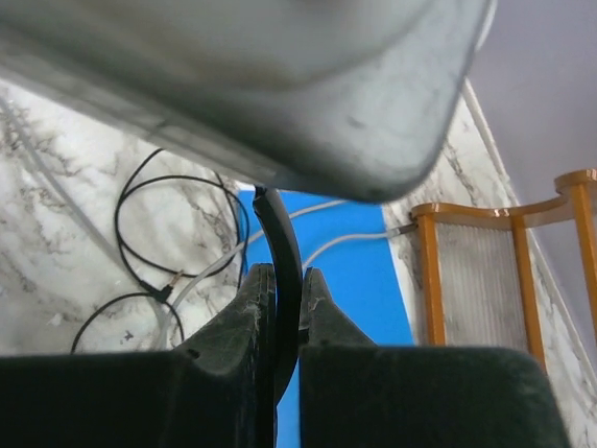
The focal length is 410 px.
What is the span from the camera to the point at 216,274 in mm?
329

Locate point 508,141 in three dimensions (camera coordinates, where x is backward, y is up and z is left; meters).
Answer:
(-0.550, 0.113, -0.289)

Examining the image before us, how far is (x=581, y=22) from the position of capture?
1.420 feet

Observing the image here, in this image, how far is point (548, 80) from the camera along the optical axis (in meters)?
0.482

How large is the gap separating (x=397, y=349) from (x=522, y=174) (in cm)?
60.8

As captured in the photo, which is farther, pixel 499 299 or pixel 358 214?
pixel 499 299

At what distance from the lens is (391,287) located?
1.305ft

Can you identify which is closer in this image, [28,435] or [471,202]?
[28,435]

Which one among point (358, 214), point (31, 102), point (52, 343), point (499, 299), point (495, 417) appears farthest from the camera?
point (499, 299)

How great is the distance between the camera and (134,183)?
312mm

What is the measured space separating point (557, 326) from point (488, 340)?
0.157m

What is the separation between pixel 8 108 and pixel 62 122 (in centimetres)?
3.2

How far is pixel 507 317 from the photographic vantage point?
0.489 metres

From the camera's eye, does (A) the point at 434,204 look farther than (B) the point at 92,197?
Yes

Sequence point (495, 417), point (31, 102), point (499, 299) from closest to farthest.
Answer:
point (495, 417), point (31, 102), point (499, 299)

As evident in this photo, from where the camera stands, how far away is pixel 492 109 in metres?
0.550

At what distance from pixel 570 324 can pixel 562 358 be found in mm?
55

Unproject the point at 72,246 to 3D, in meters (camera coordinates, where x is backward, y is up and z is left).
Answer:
(-0.284, -0.016, 0.155)

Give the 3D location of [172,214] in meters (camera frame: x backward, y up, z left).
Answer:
(-0.322, 0.007, 0.098)

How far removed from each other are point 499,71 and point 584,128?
0.128m

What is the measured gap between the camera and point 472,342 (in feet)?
1.484

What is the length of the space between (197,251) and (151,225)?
0.131 ft

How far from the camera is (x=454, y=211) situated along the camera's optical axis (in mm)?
439
